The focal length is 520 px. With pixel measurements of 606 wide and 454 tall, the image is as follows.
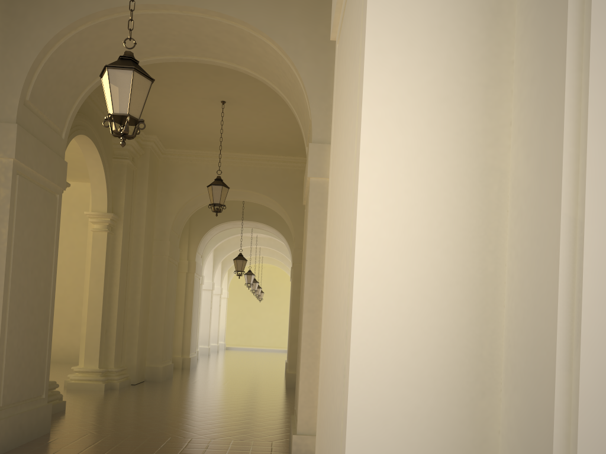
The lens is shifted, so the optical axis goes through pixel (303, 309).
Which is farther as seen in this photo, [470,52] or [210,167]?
[210,167]

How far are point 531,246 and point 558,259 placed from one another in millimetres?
184

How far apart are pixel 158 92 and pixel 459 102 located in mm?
10642

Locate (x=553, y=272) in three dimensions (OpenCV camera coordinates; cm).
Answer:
(74, -11, 154)

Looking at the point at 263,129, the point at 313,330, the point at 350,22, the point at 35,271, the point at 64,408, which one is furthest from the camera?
the point at 263,129

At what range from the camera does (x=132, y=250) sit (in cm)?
1373

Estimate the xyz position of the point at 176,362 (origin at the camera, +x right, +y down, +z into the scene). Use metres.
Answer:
(-4.63, 1.95, 18.97)

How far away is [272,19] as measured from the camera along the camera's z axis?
21.2ft

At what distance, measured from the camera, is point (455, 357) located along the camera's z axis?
1.85 metres

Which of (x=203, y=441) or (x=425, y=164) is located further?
(x=203, y=441)

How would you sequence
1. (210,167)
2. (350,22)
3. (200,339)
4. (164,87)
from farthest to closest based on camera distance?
(200,339) → (210,167) → (164,87) → (350,22)

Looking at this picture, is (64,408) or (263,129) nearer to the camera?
(64,408)

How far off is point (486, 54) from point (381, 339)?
3.66 ft

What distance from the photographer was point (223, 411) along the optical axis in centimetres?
1015

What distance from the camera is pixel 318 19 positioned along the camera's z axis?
6.48 m

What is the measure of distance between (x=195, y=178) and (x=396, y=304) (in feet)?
45.8

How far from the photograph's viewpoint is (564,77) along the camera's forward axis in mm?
1537

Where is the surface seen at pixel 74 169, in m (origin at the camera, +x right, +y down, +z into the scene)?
(-7.76, -4.75, 17.62)

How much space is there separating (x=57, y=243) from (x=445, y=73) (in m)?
7.03

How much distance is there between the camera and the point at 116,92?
4641mm

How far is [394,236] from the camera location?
1.86m

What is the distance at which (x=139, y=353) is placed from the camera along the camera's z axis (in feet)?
45.5

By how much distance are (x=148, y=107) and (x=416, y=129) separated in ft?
37.8
